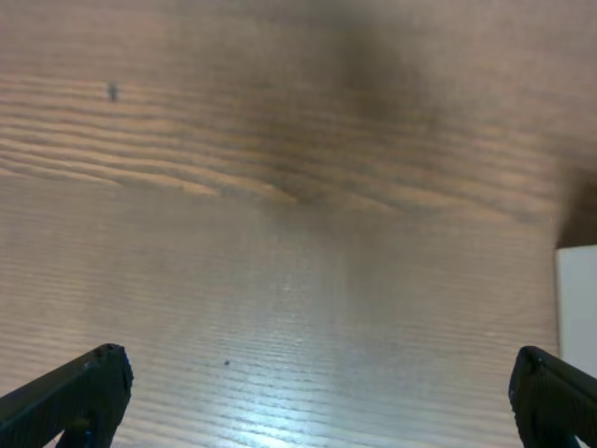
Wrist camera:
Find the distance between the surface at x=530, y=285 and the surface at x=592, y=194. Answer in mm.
84 millimetres

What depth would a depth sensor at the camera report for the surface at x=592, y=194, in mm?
About 290 millimetres from the camera.

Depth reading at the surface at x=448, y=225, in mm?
291 millimetres.

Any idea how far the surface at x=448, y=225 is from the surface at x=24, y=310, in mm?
Roughly 313 millimetres.

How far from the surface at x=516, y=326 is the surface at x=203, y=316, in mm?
About 224 millimetres apart.

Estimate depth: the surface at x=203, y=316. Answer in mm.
I'd estimate 291 millimetres.

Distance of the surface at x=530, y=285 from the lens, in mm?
284 millimetres or so.

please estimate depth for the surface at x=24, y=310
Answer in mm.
It's about 296 millimetres away.

